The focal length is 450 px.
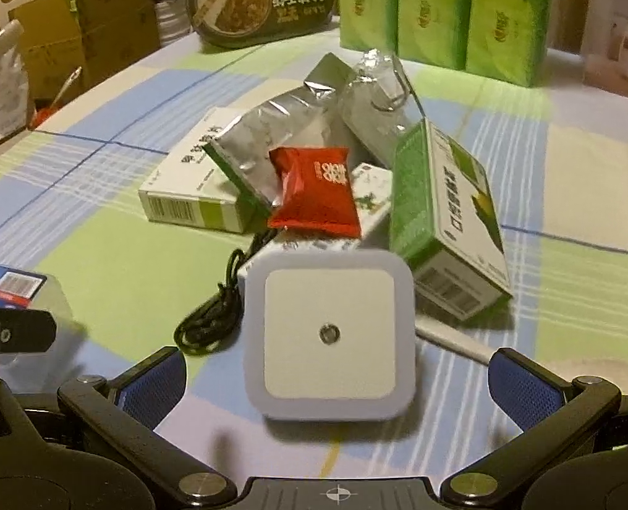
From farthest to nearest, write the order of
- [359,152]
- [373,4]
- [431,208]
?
1. [373,4]
2. [359,152]
3. [431,208]

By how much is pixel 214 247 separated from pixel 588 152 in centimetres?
31.3

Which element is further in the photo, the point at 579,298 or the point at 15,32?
the point at 15,32

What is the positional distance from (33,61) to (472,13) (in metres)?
1.096

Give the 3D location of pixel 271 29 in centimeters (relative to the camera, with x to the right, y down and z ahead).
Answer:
(-5.9, -29.4, 55.6)

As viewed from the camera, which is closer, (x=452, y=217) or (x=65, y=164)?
(x=452, y=217)

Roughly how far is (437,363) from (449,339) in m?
0.013

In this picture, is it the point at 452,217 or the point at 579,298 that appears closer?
the point at 452,217

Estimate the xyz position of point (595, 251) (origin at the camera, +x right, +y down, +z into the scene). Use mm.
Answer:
(176, -1, 251)

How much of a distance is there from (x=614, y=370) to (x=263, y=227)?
21.3 cm

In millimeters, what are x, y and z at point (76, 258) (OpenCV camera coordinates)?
(-151, 3, 267)

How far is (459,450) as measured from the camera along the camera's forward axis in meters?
0.168

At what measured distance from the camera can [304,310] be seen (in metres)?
0.171

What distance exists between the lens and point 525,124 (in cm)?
37.6

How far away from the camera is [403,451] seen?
0.556 ft

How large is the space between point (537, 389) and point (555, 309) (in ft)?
0.465

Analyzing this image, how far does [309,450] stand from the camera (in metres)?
0.172

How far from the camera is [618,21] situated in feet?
1.282

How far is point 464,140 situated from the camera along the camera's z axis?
1.163 feet

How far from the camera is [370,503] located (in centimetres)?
5.5

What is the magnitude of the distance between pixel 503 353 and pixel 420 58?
456mm

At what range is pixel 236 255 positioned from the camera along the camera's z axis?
0.787 feet

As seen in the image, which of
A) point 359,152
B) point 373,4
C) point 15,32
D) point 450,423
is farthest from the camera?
point 15,32
